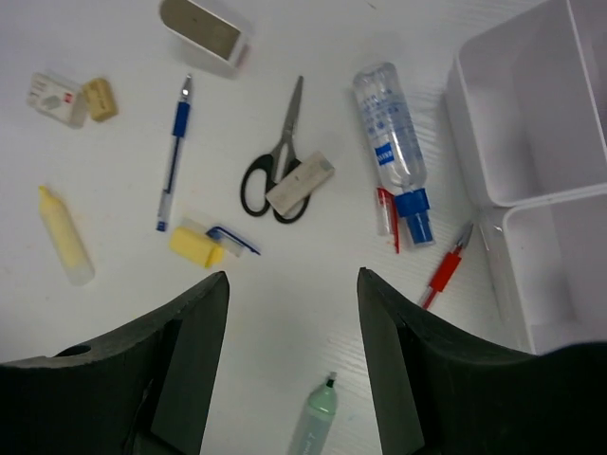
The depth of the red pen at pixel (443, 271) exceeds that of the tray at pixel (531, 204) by 8.0 cm.
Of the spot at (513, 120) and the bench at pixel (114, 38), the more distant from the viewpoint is the bench at pixel (114, 38).
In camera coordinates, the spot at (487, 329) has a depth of 26.7 cm.
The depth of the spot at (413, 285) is 27.9 cm.
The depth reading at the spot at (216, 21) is 27.1 cm.
